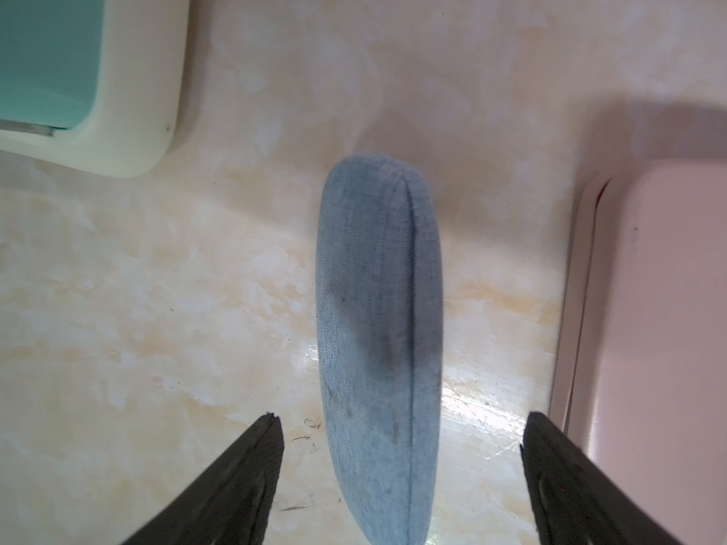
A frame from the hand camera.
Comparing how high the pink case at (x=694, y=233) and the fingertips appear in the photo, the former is higher.
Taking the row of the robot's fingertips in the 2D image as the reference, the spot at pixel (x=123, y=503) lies below it.
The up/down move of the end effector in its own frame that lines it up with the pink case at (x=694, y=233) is 2.0 inches up.
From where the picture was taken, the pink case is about 4.1 inches away.
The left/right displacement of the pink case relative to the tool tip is 4.0 inches right.
